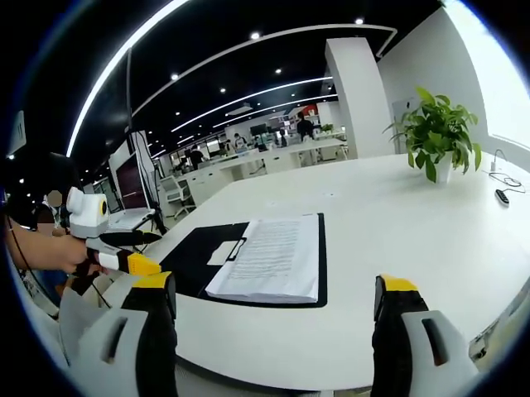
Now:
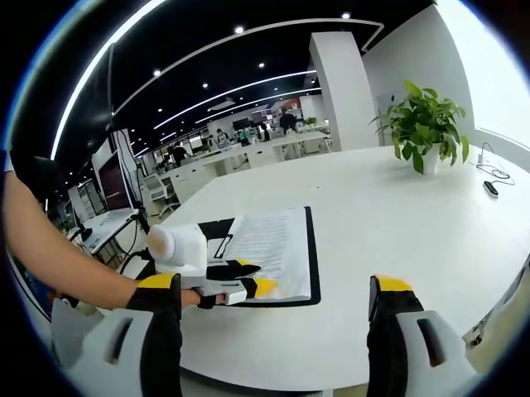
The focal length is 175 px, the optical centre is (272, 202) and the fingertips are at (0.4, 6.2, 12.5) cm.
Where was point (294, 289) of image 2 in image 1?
[302, 292]
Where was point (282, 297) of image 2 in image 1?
[290, 298]
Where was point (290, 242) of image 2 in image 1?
[301, 246]
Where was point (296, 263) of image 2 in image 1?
[305, 266]
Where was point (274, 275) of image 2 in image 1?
[284, 277]
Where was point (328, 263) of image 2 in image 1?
[337, 268]
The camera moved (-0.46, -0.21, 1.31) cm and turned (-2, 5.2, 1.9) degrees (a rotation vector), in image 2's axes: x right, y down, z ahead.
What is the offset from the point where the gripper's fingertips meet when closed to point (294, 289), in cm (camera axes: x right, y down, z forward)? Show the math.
Same point in image 1: (302, 292)
Lens distortion: small
Corrected for the turn = (302, 292) rotated by (2, -5.2, -1.9) degrees = (288, 283)
Disparity in x = 288 - 294 = -6 px, too small to triangulate
Estimated depth ≈ 24.9 cm
Right of the camera ≈ 3.5 cm
Down from the camera ≈ 13.8 cm
From the fingertips = (right, down, depth) - fingertips = (3.5, 13.8, 24.9) - (0.4, 6.2, 12.5) = (3.1, 7.6, 12.4) cm
If I closed now, would that point be between the fingertips? no
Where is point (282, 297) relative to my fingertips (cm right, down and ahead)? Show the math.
Same point in image 1: (290, 298)
Lens distortion: too large to triangulate
Estimated depth ≈ 24.2 cm
Right of the camera ≈ 1.7 cm
Down from the camera ≈ 14.8 cm
From the fingertips = (right, down, depth) - fingertips = (1.7, 14.8, 24.2) - (0.4, 6.2, 12.5) = (1.3, 8.6, 11.7) cm
If I closed now, would that point be between the fingertips? no
